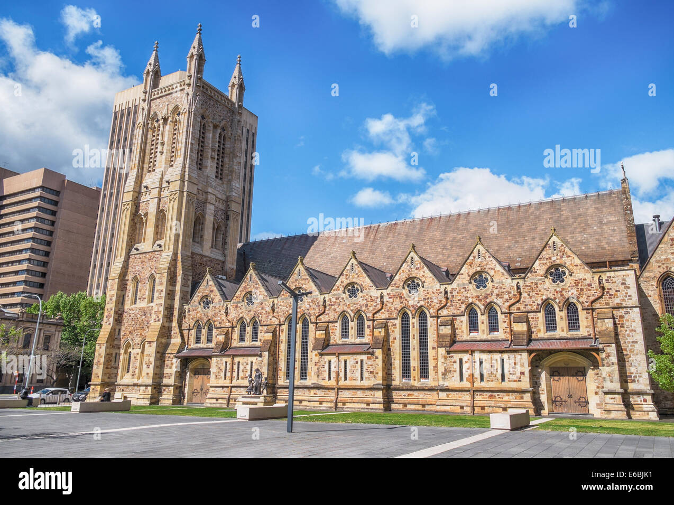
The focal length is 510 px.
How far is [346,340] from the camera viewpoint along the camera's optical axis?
3825cm

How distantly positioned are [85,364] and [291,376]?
62.0 metres

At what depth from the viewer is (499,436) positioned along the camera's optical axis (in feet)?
56.4

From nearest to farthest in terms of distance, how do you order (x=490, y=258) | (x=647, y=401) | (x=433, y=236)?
(x=647, y=401) → (x=490, y=258) → (x=433, y=236)

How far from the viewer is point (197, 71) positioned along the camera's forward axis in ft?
173

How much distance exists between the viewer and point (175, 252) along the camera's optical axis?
47.3m

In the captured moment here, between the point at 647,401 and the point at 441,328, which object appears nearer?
the point at 647,401

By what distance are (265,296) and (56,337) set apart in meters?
50.1

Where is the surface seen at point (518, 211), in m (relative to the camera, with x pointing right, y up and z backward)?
(15.01, 3.42, -41.79)

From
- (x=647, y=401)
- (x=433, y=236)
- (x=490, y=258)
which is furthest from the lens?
(x=433, y=236)

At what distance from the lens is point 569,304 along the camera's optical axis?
3174 cm

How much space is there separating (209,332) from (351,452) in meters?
34.0

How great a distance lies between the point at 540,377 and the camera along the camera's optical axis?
31.2m

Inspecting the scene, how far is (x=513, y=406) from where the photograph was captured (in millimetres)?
30715

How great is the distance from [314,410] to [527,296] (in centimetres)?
1646

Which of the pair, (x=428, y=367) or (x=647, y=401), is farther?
(x=428, y=367)

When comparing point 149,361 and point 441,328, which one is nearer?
point 441,328

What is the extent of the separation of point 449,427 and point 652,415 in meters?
13.8

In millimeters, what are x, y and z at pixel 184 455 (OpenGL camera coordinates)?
(-3684, -4905, -12224)

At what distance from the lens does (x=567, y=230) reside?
37.9m

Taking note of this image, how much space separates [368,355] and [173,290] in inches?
812

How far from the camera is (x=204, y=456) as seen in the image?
12.1 meters
